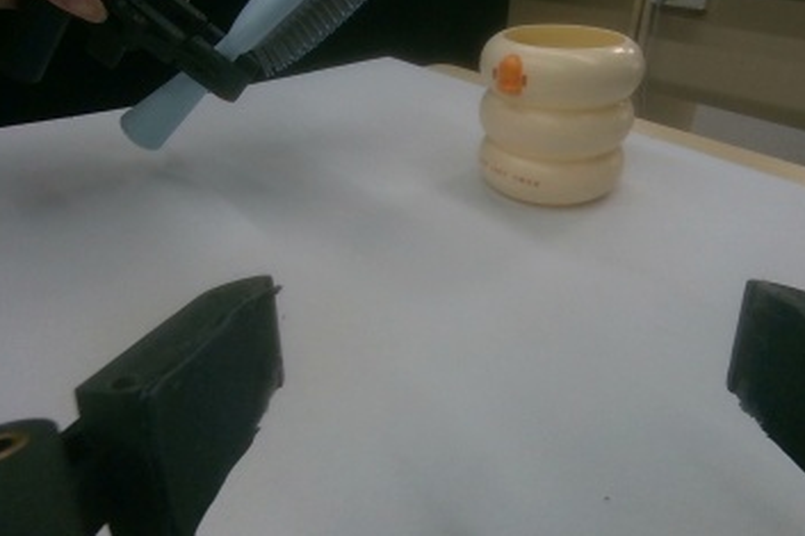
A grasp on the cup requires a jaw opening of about 9.6 cm.
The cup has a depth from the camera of 27.9 cm.
